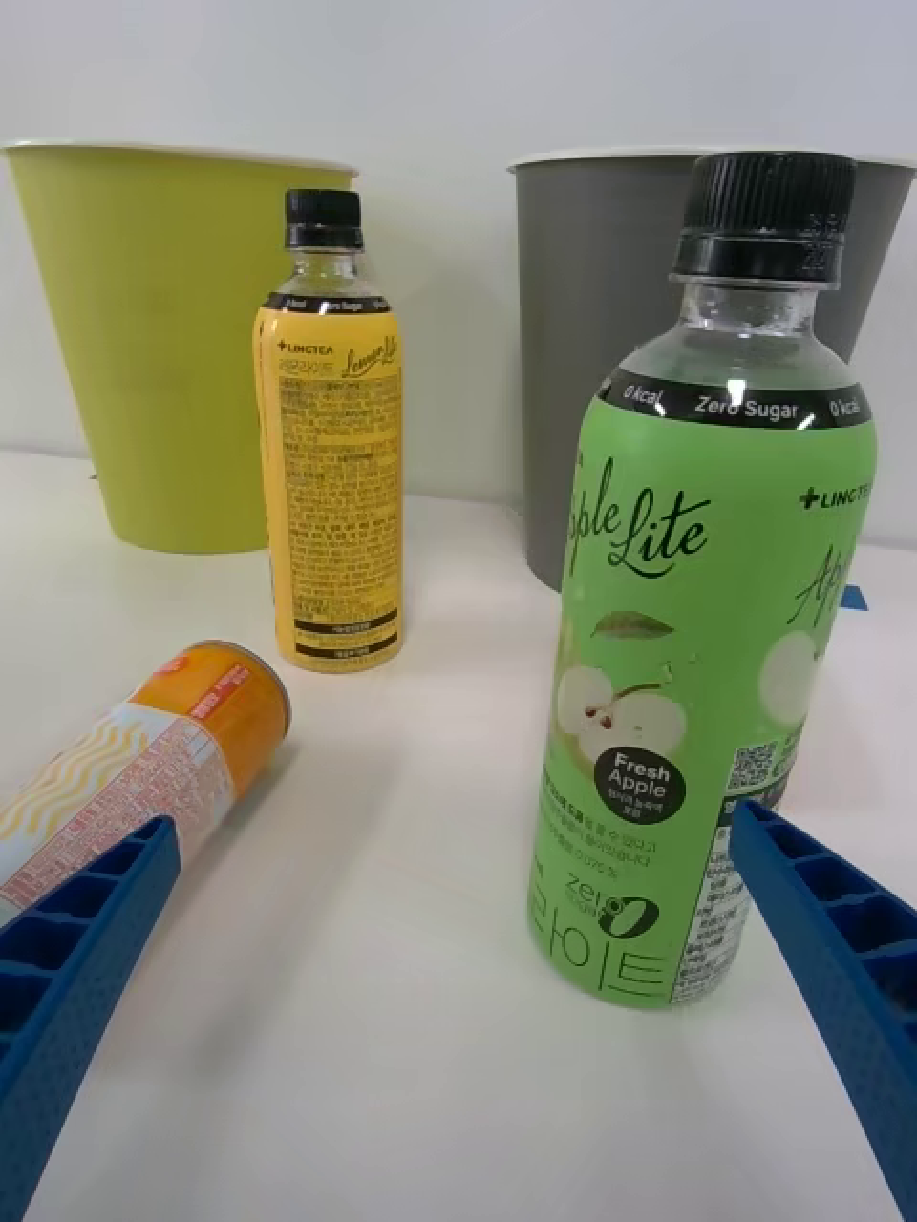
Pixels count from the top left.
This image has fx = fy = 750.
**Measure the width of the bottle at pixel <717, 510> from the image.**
5.9 cm.

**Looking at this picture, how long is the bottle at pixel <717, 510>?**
20.3 cm.

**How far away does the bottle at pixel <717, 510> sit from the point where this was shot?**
14.2 cm.

